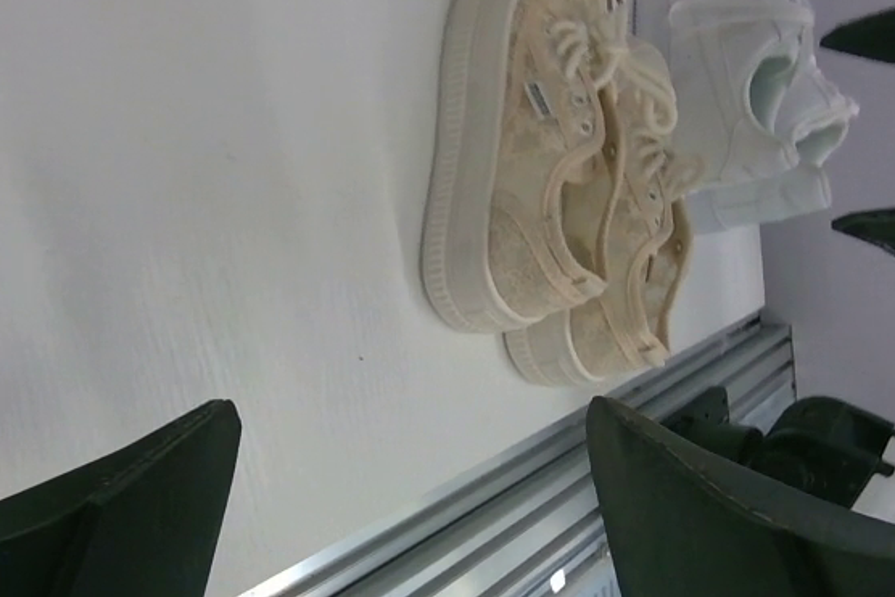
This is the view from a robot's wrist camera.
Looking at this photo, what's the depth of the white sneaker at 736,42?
The z-distance from the camera to the white sneaker at 736,42 is 45.0 cm.
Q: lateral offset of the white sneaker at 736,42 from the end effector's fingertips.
The off-center distance of the white sneaker at 736,42 from the gripper centerline is 23.5 cm right.
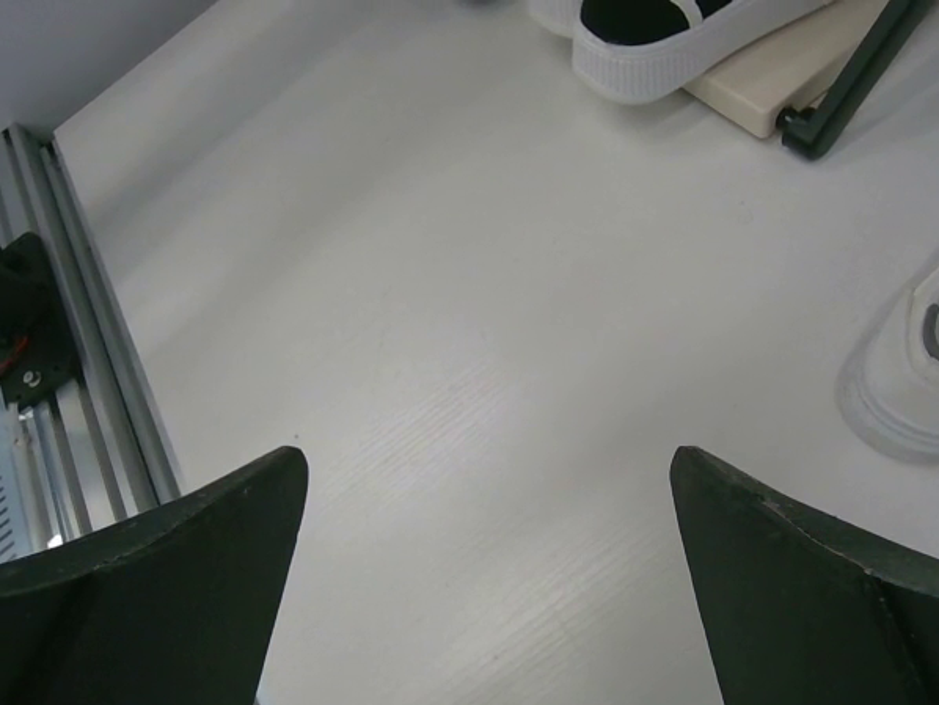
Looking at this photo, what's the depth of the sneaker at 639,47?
The z-distance from the camera to the sneaker at 639,47 is 36.1 cm.
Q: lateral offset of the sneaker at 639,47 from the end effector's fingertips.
The off-center distance of the sneaker at 639,47 from the gripper centerline is 8.6 cm right.
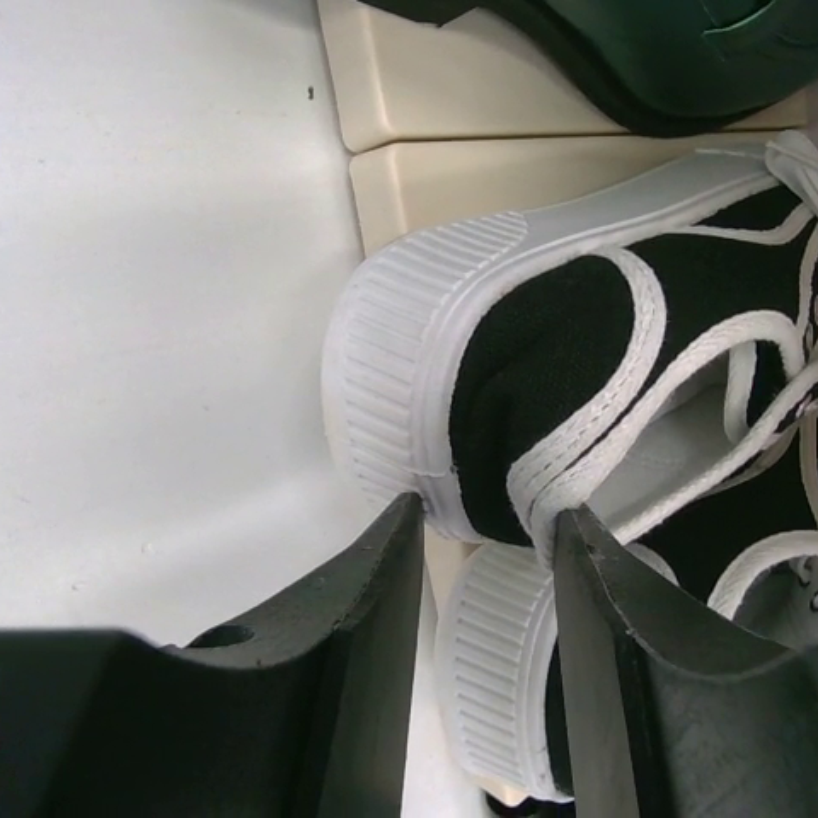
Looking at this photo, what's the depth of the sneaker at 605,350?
The z-distance from the camera to the sneaker at 605,350 is 12.8 cm.
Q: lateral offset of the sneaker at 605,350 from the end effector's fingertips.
The off-center distance of the sneaker at 605,350 from the gripper centerline is 2.3 cm right.
